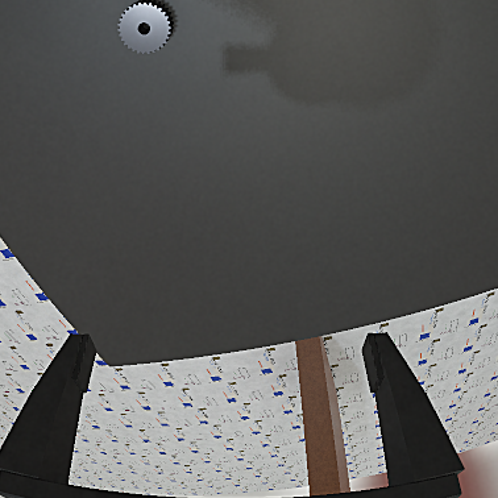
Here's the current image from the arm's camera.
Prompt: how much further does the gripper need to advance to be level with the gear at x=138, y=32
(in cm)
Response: 19.0

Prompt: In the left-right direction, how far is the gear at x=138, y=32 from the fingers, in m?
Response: left 0.058

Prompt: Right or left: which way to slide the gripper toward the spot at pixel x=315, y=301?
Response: right

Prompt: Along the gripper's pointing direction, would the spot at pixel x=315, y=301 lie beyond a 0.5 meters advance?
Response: No.

